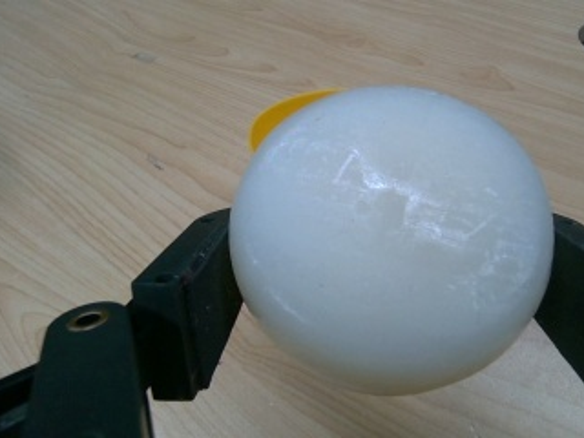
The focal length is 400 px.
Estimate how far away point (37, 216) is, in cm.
24.3
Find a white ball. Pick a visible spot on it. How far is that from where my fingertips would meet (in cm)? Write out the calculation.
Where the fingertips would meet: pixel (379, 241), depth ≈ 11.2 cm
White ball: pixel (393, 218), depth ≈ 7.0 cm
Ahead = object depth - fingertip depth = 7.0 - 11.2 = -4.2 cm
Right of the fingertips ≈ -0.1 cm
Down from the fingertips ≈ -0.7 cm
Straight-line distance = √(ahead² + right² + down²) = √((-4.2)² + (-0.1)² + (-0.7)²) = 4.3 cm
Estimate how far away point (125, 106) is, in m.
0.294
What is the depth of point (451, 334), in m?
0.066
